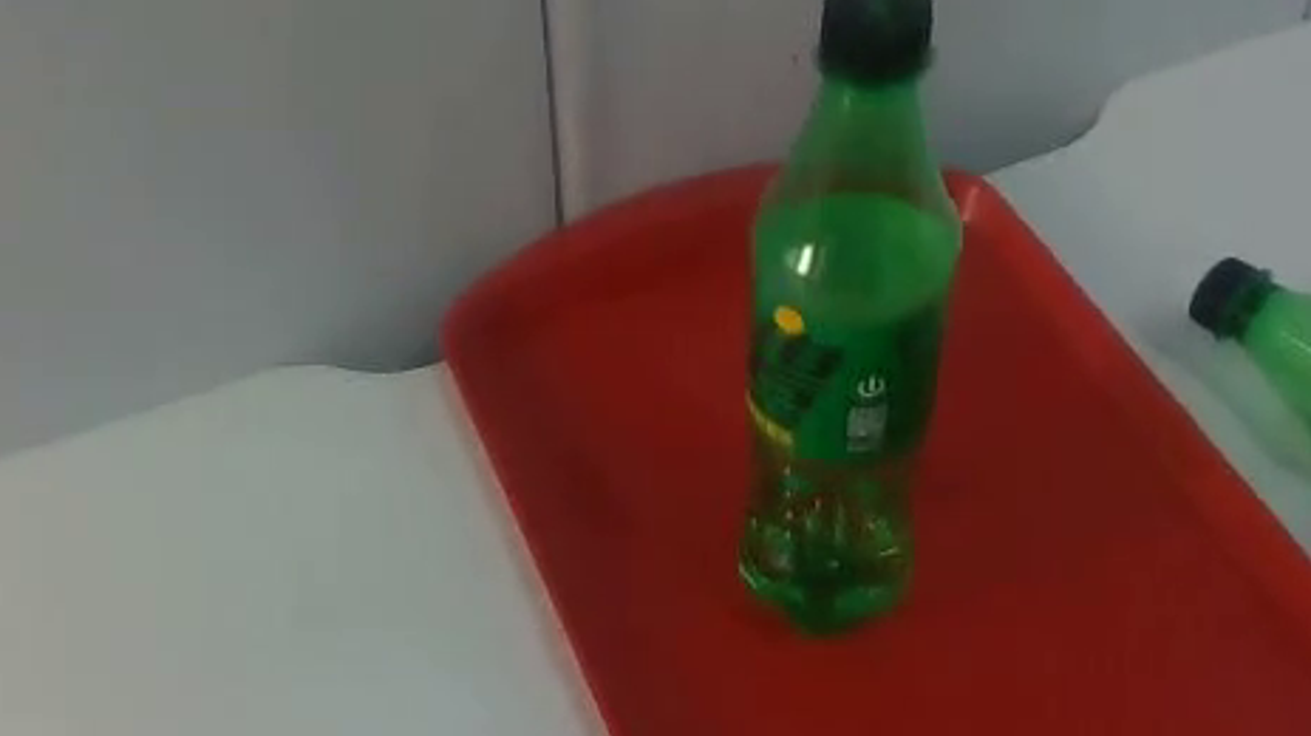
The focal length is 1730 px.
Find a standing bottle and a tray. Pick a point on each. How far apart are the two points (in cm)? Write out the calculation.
Standing bottle: at (842, 352), depth ≈ 51.1 cm
Tray: at (1085, 720), depth ≈ 59.0 cm
Gap in the image plane ≈ 15.1 cm
Depth gap = 59.0 - 51.1 = 7.9 cm
Distance = √(gap in the image plane² + depth gap²) = √(15.1² + 7.9²) = 17.0 cm
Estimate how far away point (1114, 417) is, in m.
0.685
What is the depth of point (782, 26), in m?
0.723
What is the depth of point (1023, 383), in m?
0.701
